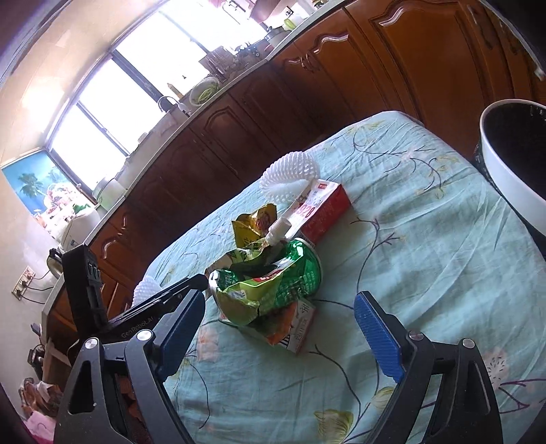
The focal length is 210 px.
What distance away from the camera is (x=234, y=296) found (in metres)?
0.138

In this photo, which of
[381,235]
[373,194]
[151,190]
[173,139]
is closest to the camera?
[381,235]

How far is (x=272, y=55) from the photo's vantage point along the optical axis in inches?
36.73

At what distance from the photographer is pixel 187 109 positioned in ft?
4.521

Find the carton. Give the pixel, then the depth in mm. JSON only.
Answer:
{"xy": [323, 208], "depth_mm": 205}

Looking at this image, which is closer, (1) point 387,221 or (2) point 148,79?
(1) point 387,221

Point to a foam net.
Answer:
(289,174)

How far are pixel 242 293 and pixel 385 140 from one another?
259mm

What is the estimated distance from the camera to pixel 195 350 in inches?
8.78

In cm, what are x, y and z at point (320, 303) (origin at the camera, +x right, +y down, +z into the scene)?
(3.7, 5.9, 16.9)

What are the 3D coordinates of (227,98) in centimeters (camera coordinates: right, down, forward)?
(-31.7, -87.4, 112.4)

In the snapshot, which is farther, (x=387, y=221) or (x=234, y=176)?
(x=234, y=176)

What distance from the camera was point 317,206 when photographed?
20.7cm

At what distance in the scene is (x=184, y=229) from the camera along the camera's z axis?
4.867 feet

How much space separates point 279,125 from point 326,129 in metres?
0.328

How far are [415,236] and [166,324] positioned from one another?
0.179 m

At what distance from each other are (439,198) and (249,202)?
1.018 ft

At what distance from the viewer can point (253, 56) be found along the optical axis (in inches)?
48.89

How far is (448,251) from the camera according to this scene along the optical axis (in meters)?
0.118

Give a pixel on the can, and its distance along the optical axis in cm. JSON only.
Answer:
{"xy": [273, 283], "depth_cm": 14.3}
